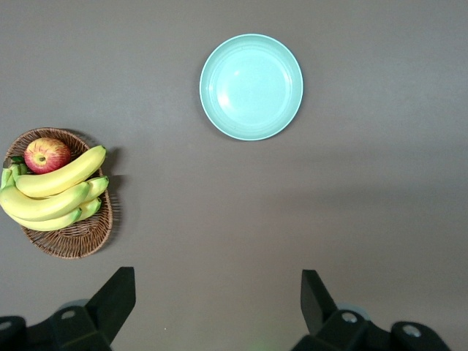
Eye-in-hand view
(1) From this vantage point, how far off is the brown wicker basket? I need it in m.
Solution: 0.620
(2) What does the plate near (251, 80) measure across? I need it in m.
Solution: 0.199
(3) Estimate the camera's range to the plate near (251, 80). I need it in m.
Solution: 0.561
